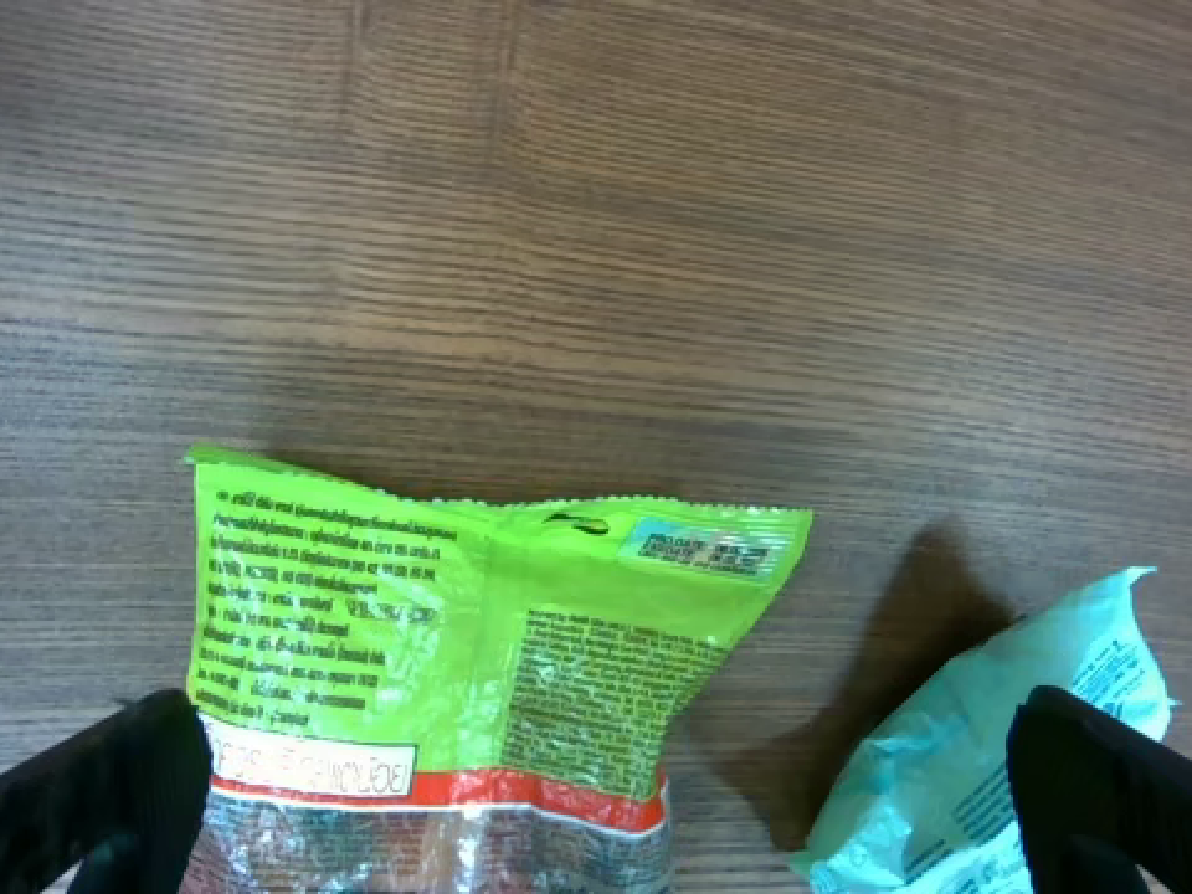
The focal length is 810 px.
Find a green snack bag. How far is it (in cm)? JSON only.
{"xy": [458, 649], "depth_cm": 17.9}
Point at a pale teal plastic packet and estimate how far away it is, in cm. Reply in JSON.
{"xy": [917, 830], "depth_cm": 21.3}
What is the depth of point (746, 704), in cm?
23.3
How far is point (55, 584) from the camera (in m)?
0.19
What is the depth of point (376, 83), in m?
0.20
